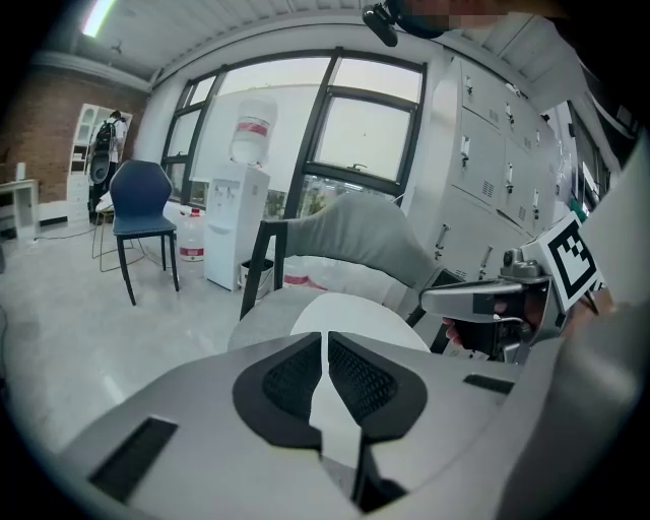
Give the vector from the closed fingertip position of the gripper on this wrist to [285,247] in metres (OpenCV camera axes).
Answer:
(-0.121, -0.084, 0.342)

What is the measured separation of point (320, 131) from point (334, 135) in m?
0.142

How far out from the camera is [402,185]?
1.202 metres

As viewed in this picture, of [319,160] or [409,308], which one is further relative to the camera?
[319,160]

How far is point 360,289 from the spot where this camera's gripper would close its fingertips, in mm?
883

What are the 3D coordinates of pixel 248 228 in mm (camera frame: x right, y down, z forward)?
(-518, -204, 986)

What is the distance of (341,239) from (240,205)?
67.8 cm

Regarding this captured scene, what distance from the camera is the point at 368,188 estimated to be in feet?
4.411

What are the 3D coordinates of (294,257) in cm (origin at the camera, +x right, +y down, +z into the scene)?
(-19.1, -0.1, 97.7)

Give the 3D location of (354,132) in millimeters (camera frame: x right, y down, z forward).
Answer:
(292, -1170, 1188)

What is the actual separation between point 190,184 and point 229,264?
5.987 feet

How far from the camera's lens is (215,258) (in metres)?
0.963

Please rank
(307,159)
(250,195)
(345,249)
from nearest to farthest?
(345,249), (250,195), (307,159)

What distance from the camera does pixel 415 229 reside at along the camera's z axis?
79.9 centimetres

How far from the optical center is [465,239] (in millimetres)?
579

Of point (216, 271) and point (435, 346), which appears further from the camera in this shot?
point (216, 271)

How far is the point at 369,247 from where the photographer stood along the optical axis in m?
0.571

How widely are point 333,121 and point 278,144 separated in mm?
606

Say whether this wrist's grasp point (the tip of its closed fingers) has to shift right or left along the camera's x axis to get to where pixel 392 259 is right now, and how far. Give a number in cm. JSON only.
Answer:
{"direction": "right", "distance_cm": 24.3}

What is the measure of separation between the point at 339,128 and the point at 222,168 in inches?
43.70

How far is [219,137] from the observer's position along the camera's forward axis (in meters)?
1.446

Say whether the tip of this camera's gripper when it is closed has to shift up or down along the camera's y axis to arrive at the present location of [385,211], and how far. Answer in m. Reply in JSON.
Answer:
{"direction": "up", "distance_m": 0.230}

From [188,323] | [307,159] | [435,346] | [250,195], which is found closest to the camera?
[435,346]

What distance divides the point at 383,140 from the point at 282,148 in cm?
99.4

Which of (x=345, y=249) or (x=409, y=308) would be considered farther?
(x=409, y=308)

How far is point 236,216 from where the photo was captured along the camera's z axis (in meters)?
0.859

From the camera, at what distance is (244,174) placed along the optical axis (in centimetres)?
78.4
